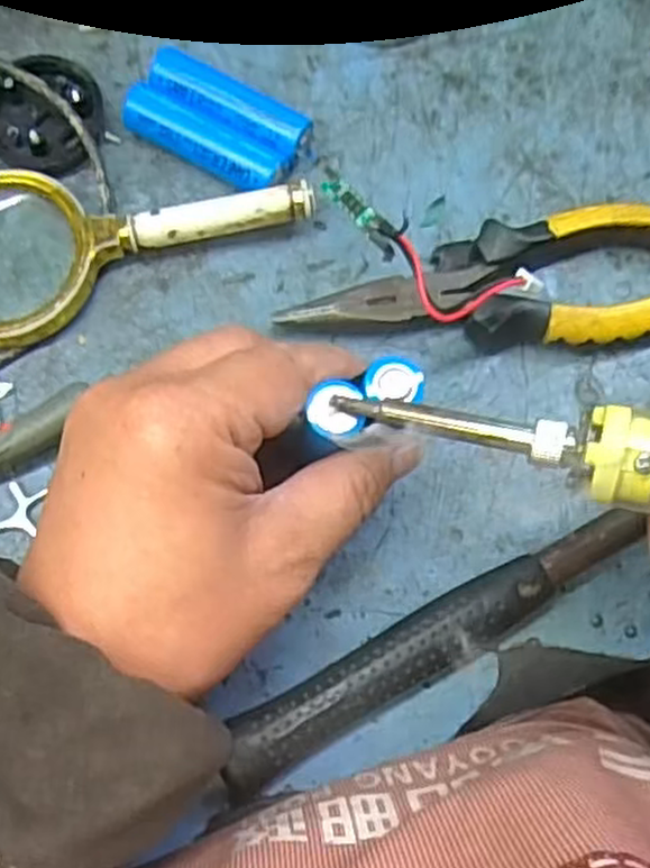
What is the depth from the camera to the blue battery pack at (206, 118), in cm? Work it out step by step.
Opposite edges: (134, 83), (293, 165)
True span parallel to the image plane: about 6.9 cm
Span in pixels = sqrt((293 - 134)^2 + (165 - 83)^2) = 179 px
Focal length: about 850 px
Distance from the camera = focal length * true span / span in pixels = 850 * 6.9 / 179 = 32.8 cm
